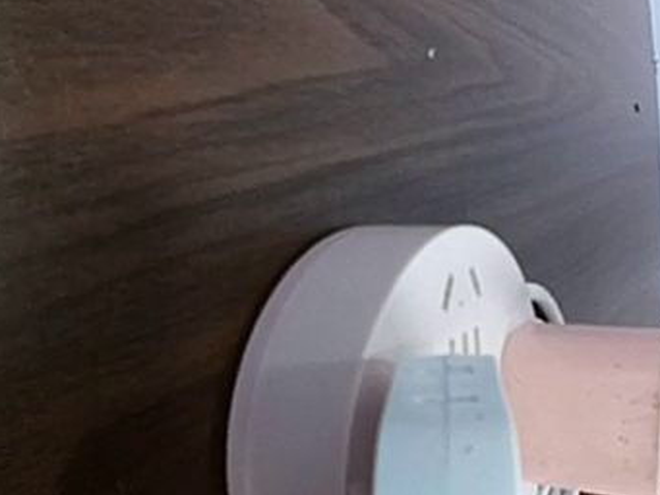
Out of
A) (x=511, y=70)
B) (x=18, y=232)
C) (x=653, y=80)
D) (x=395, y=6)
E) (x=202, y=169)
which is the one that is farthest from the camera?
(x=653, y=80)

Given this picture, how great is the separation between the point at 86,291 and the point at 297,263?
0.160ft

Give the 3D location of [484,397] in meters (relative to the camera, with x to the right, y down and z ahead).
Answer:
(0.019, 0.019, 0.079)

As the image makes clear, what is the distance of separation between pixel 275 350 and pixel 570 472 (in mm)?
79

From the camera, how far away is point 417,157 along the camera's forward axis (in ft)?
0.595

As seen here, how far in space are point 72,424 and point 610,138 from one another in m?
0.361

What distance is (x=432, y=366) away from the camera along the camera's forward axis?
0.302 ft

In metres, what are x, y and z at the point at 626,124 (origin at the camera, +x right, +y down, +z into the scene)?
(0.203, -0.089, 0.416)

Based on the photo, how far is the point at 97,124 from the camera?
10.0cm

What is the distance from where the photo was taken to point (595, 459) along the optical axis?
5.44 inches

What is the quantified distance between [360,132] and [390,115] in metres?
0.015

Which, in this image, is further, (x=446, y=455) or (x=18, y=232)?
(x=18, y=232)

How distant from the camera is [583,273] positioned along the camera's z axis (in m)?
0.320

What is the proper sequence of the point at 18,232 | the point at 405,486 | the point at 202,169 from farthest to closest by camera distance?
the point at 202,169 > the point at 18,232 > the point at 405,486

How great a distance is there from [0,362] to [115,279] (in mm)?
24

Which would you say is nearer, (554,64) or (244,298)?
(244,298)

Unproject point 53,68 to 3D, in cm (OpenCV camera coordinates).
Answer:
(-4.3, -2.8, 9.4)

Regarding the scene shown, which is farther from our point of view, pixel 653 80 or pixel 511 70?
pixel 653 80

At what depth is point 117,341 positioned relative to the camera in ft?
0.338

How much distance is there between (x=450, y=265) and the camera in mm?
133

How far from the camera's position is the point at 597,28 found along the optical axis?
353 millimetres

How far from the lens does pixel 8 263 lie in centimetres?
8.8

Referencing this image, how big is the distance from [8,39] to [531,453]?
0.138 meters
